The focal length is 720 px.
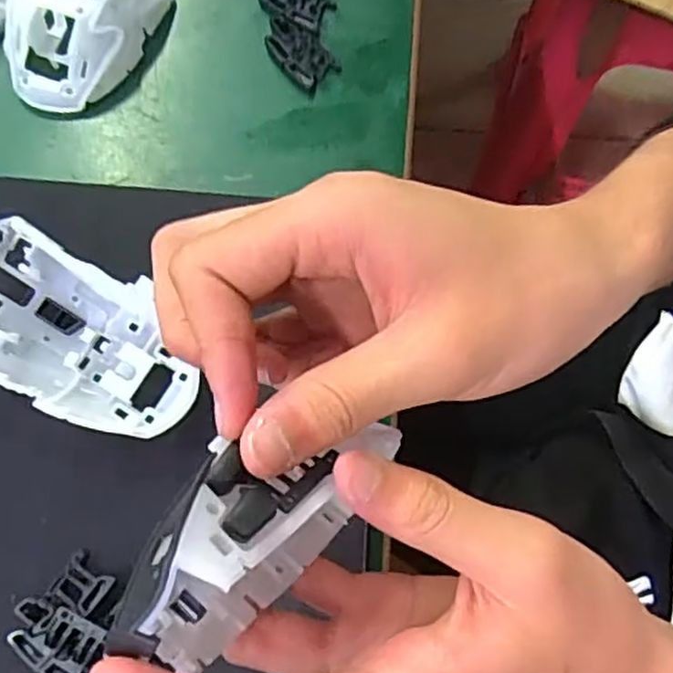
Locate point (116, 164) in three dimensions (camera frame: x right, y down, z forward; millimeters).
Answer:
(-111, -85, 380)

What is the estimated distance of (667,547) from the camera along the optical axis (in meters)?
0.395

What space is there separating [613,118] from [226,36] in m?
1.011

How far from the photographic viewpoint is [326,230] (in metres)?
0.192

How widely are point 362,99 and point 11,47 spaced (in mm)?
180

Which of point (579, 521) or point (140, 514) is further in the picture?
point (579, 521)

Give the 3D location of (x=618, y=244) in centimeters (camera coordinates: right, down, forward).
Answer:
(8.7, -2.7, 22.2)

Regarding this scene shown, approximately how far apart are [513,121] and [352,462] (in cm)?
93.8

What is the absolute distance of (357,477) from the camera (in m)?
0.192

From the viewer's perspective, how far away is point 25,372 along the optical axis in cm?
32.2

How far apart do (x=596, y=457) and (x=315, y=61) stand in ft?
0.892

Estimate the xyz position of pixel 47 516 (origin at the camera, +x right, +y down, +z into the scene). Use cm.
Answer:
(-12.7, 8.1, 31.7)

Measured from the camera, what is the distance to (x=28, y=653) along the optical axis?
0.281 m

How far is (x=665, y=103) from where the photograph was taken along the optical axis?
129.5 cm

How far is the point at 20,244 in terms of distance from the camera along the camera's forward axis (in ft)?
1.063

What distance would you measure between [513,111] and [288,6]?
0.689 metres

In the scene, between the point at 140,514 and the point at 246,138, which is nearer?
the point at 140,514

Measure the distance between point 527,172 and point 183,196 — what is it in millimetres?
782

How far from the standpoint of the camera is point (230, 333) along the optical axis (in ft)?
0.631

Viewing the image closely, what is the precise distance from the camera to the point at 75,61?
38.1cm
